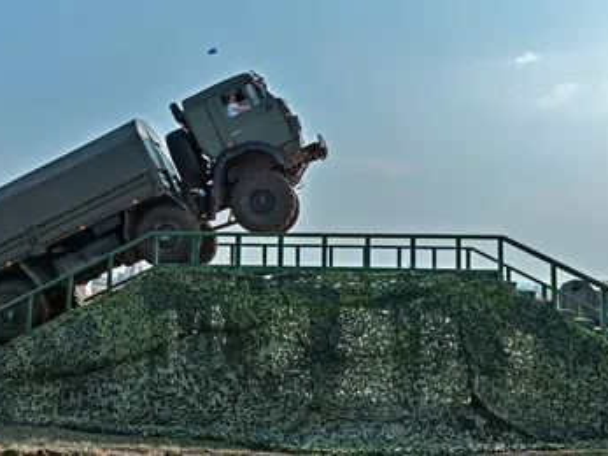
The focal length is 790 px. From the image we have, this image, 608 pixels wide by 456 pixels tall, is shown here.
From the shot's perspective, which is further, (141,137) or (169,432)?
(141,137)

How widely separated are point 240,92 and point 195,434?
6.49 m

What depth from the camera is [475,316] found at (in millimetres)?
12052

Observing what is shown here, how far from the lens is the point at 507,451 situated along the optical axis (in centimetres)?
1032

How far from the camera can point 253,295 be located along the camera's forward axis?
41.2 ft

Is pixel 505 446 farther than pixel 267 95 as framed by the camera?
No

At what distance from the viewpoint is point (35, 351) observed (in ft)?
41.1

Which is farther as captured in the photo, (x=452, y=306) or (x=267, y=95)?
(x=267, y=95)

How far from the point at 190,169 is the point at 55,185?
2.53m

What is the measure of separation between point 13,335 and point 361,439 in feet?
22.6

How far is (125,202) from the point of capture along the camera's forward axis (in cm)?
1389

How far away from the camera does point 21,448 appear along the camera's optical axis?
950 centimetres

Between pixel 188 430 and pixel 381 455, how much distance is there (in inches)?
113

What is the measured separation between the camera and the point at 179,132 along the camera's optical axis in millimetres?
15190

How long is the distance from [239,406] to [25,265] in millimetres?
5084

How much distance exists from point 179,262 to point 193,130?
2.51 metres

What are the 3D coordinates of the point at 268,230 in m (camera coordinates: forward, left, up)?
(14.45, 0.64, -0.05)

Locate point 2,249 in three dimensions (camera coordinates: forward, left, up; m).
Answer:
(13.91, 5.28, -0.38)

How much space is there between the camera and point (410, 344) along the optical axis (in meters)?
11.9

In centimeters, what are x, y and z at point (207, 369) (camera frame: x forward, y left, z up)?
(1192, 145, -212)

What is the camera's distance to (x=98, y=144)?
1417 cm
